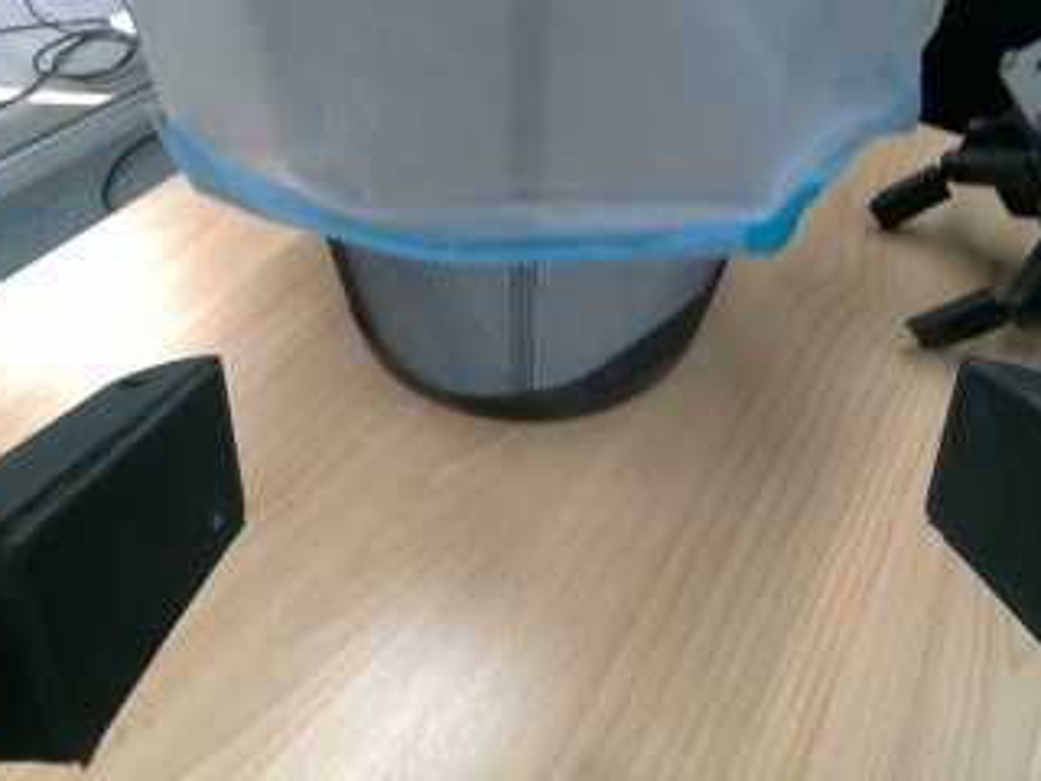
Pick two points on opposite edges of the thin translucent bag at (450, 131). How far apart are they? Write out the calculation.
True size ≈ 24.2 cm
Opposite edges: (164, 131), (883, 131)
Apparent size = 883 - 164 = 719 px
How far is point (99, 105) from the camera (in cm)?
161.1
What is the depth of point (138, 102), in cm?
162.2
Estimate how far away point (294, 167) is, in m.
0.22
